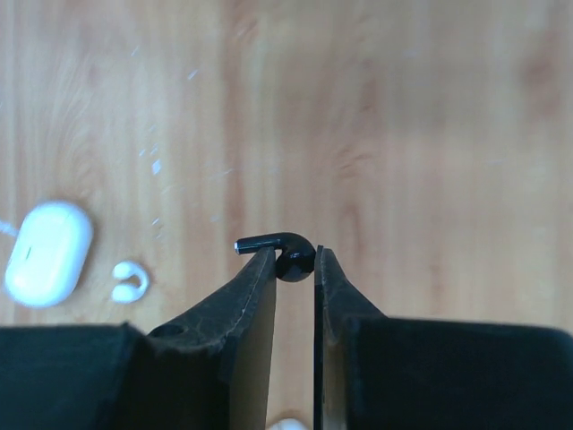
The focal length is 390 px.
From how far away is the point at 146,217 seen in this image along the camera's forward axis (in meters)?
0.276

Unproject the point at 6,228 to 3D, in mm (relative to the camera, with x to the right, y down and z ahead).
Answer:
(-182, 9, 257)

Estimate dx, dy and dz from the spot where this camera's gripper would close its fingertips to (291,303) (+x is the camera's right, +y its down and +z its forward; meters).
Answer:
(0.003, 0.052, 0.154)

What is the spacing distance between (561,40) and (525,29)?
43 mm

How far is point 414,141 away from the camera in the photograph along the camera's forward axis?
0.321m

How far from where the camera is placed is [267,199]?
0.295 metres

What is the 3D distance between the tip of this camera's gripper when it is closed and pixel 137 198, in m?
0.166

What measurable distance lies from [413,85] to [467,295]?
0.193 meters

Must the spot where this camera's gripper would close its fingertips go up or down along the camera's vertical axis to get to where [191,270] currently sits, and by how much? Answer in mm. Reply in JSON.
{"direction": "down", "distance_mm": 23}

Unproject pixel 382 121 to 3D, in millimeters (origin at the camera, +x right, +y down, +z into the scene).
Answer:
(80, -77, 314)

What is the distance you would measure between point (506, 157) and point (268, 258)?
30.6 centimetres

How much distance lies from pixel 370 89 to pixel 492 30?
0.136m

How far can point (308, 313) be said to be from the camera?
30.7cm

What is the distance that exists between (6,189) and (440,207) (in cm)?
32.6

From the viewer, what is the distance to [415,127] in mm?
321

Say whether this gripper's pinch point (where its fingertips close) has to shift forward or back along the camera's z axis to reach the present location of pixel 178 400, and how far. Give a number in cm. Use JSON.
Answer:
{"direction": "back", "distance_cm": 9.9}

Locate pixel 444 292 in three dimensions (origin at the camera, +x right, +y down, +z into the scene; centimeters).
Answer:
(14.1, 6.9, 33.6)

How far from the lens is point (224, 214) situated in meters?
0.288

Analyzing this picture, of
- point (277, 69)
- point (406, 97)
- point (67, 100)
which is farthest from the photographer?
point (406, 97)

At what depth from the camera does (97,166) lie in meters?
0.267

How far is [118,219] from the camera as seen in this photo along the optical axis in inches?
10.70

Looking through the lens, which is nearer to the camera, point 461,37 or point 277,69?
point 277,69

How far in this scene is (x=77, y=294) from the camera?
0.880ft

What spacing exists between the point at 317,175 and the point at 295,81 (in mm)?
74

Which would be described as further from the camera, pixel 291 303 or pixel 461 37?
pixel 461 37

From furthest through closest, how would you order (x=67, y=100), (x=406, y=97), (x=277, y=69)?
(x=406, y=97), (x=277, y=69), (x=67, y=100)

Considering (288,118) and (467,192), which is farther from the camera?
(467,192)
